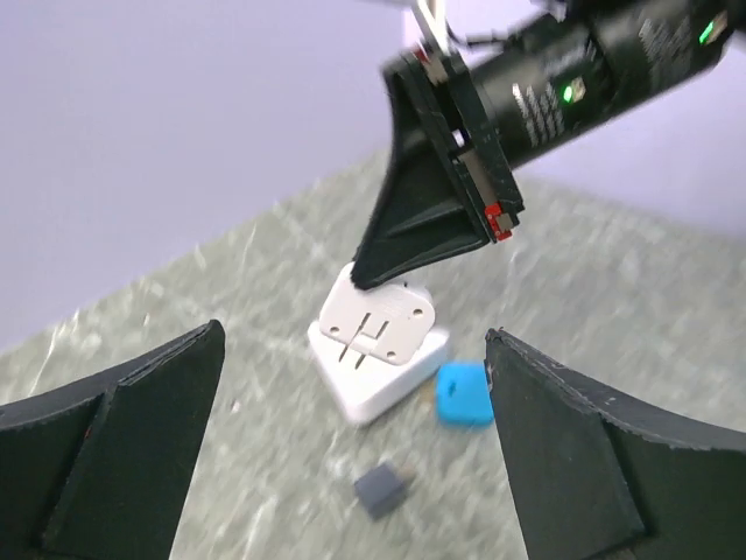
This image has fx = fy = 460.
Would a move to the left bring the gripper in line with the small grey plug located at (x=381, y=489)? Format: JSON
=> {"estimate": false}
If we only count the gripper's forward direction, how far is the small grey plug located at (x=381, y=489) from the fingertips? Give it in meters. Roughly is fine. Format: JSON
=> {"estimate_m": 0.02}
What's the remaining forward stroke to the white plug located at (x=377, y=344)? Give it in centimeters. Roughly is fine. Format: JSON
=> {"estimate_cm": 7}
